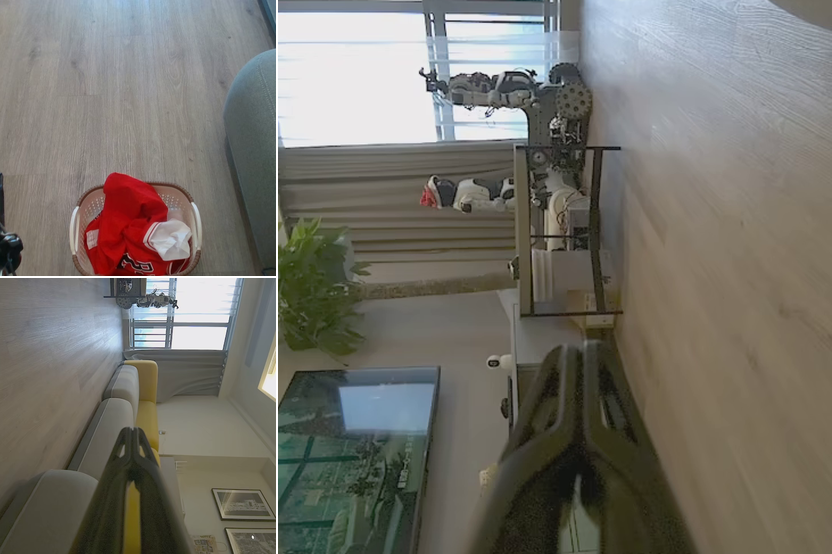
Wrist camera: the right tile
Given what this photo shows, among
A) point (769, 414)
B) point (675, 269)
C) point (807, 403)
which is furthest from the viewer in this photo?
point (675, 269)

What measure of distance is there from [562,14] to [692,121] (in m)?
2.49

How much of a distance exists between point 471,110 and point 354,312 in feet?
4.89

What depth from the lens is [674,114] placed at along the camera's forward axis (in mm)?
1678

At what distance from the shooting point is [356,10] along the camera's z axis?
12.303 ft

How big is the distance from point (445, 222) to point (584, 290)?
1680 mm

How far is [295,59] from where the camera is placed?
3812mm

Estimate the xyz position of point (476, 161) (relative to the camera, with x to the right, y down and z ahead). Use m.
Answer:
(-0.523, -0.766, 3.764)

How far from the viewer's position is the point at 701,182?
1455 millimetres

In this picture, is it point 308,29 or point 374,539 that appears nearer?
point 374,539

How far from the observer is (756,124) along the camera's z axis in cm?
111.0

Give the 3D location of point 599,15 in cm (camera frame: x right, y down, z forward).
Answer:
(22.8, -134.8, 286.9)

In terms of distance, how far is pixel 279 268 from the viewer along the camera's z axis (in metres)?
3.59

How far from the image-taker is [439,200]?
3.47m

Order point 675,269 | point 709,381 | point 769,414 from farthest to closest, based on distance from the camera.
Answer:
1. point 675,269
2. point 709,381
3. point 769,414

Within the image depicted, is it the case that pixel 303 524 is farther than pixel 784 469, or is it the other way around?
pixel 303 524

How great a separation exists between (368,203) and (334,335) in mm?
951

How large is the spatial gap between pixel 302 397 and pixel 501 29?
2627mm

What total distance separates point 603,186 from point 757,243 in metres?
1.90

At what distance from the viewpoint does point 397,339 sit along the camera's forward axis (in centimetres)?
345.1

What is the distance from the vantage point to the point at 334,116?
3.96 metres

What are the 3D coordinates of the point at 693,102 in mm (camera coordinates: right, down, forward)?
(369, -463, 1479)

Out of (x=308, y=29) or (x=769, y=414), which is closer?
(x=769, y=414)
